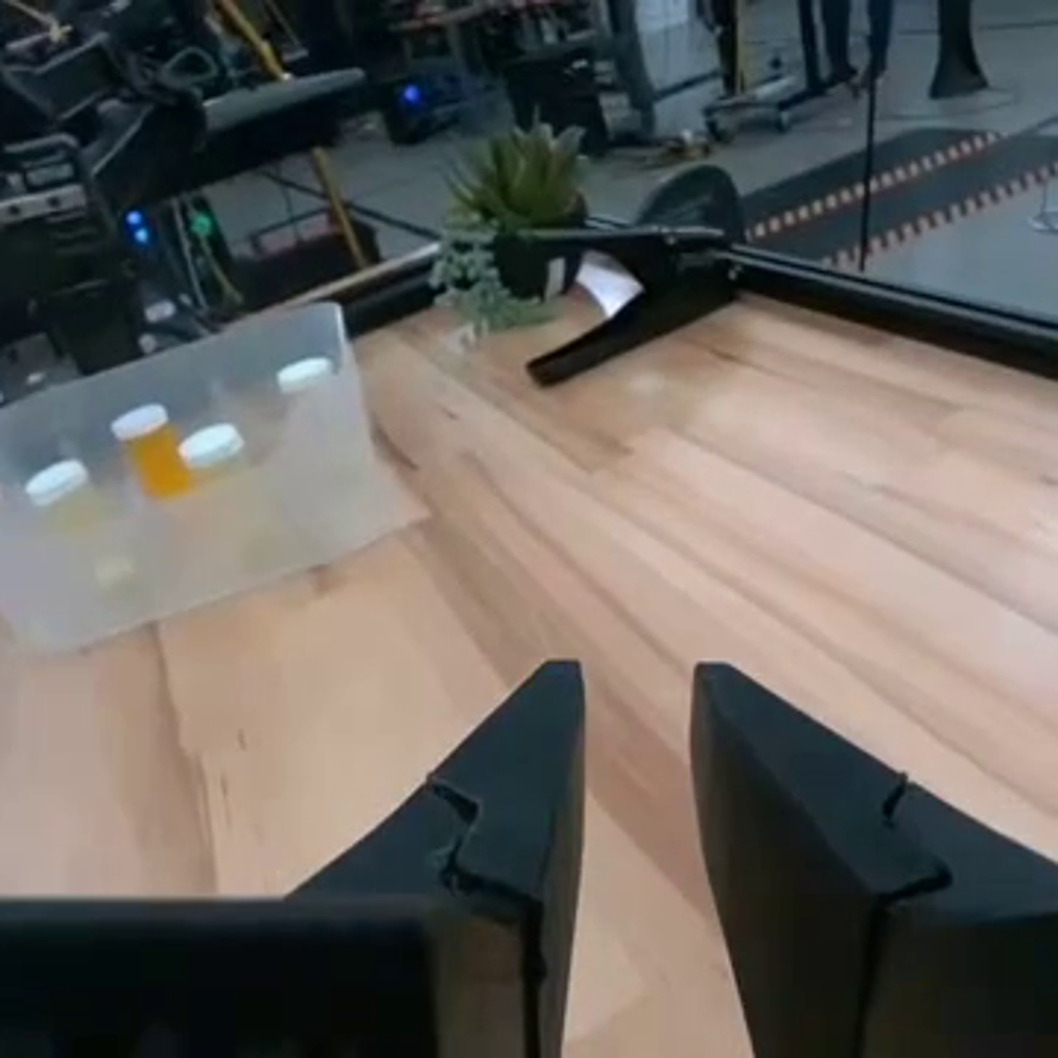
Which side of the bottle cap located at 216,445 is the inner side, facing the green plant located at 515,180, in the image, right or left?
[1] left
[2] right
[2]
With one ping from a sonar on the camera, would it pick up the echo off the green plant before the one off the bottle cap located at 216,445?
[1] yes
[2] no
[2]
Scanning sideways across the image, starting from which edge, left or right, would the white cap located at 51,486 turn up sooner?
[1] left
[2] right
[1]
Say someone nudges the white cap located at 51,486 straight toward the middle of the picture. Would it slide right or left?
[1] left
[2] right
[2]
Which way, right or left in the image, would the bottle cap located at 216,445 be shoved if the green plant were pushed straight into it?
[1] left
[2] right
[1]
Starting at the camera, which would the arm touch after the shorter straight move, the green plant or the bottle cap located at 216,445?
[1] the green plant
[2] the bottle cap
[2]
